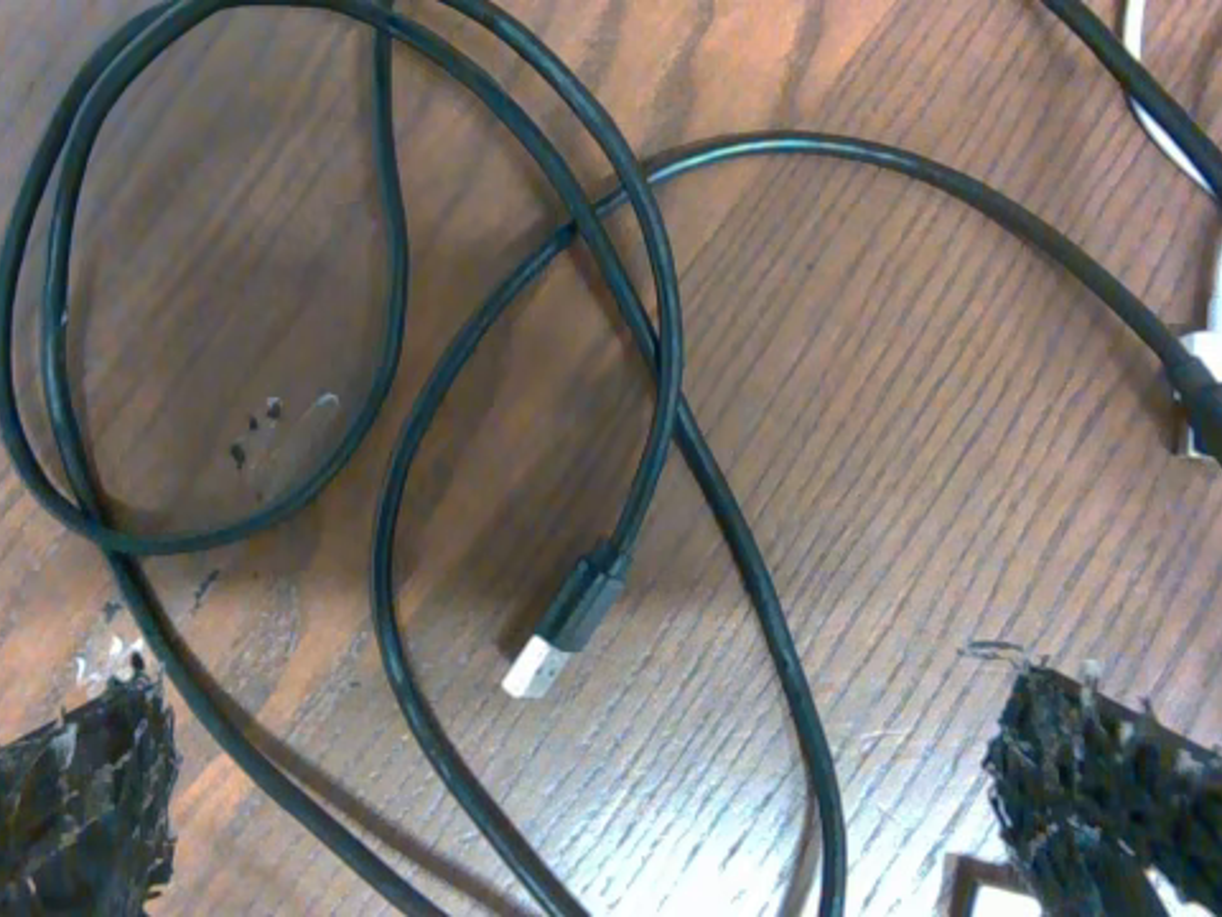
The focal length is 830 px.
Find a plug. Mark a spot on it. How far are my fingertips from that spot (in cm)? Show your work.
Where the fingertips would meet: pixel (566, 758), depth ≈ 9.5 cm
Plug: pixel (594, 584), depth ≈ 16.2 cm
Ahead = object depth − fingertip depth = 16.2 − 9.5 = 6.7 cm
Right of the fingertips ≈ 0.5 cm
Down from the fingertips ≈ -1.0 cm
Straight-line distance = √(ahead² + right² + down²) = √(6.7² + 0.5² + (-1.0)²) = 6.8 cm
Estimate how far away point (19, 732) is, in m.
0.174
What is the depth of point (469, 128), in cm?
18.6
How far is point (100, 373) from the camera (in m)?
0.183
